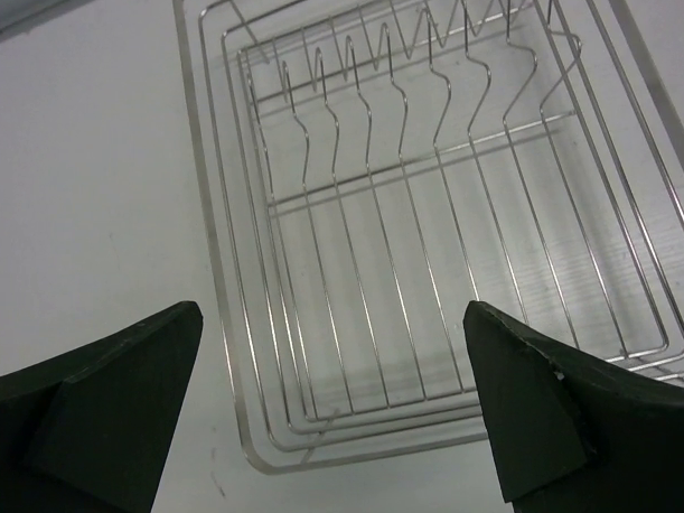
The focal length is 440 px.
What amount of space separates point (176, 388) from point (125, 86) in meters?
0.48

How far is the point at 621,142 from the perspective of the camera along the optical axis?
34.9cm

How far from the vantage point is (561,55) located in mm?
375

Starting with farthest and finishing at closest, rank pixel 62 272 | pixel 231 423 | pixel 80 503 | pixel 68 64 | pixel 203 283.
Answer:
pixel 68 64 → pixel 62 272 → pixel 203 283 → pixel 231 423 → pixel 80 503

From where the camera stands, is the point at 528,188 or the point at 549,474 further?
the point at 528,188

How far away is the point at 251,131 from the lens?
438 millimetres

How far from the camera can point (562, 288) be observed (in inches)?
13.35

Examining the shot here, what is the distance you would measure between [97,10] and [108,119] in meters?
0.16

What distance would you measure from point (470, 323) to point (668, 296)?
27.0cm

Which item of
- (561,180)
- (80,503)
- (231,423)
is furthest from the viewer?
(231,423)

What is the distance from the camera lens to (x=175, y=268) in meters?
0.43

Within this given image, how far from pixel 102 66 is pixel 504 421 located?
0.58 metres

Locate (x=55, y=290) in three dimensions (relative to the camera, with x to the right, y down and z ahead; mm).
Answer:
(-310, 37, 467)

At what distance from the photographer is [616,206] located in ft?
1.12

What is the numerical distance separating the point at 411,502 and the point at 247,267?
0.24m

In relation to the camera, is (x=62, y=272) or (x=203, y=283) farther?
(x=62, y=272)

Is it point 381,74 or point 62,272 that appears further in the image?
point 62,272

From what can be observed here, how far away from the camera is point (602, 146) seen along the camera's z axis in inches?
13.87

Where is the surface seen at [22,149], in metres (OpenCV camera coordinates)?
(-0.386, -0.129, 0.522)

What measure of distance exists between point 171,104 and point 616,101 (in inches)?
16.95

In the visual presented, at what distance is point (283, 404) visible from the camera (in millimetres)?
378

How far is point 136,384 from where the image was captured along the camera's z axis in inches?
4.13

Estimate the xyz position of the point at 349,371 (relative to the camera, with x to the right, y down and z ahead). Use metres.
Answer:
(0.006, 0.097, 0.369)
